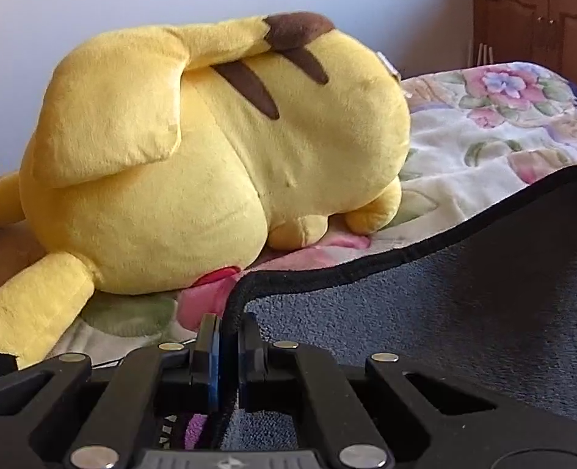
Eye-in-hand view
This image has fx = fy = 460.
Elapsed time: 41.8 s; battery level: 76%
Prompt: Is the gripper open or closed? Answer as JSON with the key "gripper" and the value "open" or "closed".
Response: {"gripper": "closed"}

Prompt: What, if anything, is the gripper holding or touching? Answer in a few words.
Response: A dark grey cloth with black edging

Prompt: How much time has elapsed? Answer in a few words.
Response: 41.8 s

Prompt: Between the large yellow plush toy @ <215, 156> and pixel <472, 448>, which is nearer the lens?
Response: Pixel <472, 448>.

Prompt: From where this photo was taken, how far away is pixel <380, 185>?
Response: 44.7 centimetres.

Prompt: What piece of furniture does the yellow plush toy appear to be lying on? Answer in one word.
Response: Bed

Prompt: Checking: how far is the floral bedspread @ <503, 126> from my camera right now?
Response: 66.8 centimetres.

